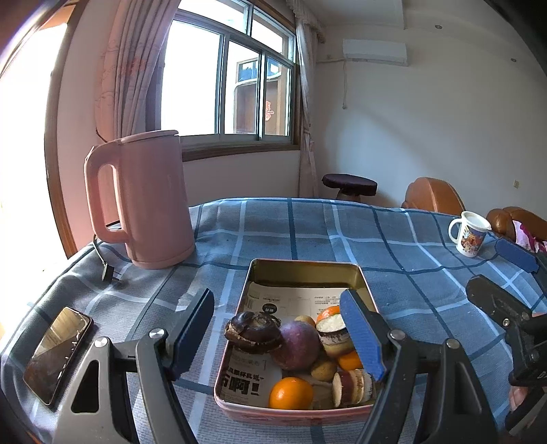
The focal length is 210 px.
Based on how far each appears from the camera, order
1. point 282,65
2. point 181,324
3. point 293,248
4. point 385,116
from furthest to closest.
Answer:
point 385,116
point 282,65
point 293,248
point 181,324

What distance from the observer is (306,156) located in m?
2.399

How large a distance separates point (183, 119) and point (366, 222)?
1.238 metres

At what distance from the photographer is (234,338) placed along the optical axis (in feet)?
0.499

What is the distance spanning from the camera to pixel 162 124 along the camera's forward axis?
3.174ft

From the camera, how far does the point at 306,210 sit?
464mm

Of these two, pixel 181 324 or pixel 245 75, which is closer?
pixel 181 324

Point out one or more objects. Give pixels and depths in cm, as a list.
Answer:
- blue check cloth [308,225]: 44.1 cm

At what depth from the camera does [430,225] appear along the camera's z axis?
45.4 centimetres

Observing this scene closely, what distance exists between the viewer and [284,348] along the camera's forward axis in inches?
6.29

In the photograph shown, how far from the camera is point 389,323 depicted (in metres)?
0.228

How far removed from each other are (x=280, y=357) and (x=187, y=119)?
55.31 inches

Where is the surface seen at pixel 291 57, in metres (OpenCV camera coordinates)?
(0.189, -2.099, 1.813)

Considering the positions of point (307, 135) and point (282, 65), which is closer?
point (282, 65)

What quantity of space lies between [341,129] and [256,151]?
1.313 metres

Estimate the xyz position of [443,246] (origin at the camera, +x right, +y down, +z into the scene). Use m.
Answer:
(0.442, 0.028, 0.422)

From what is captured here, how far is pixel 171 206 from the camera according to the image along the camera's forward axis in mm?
317

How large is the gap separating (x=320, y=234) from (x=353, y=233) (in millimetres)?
75
